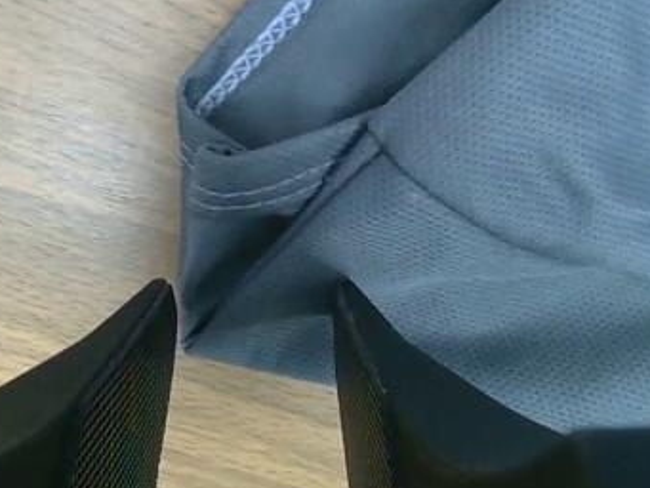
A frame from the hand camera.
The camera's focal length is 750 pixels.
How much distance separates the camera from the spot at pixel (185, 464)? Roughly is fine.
18 cm

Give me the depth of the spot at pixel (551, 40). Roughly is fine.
13 cm

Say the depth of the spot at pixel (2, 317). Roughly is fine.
16 cm

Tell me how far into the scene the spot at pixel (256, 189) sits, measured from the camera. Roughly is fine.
14 cm

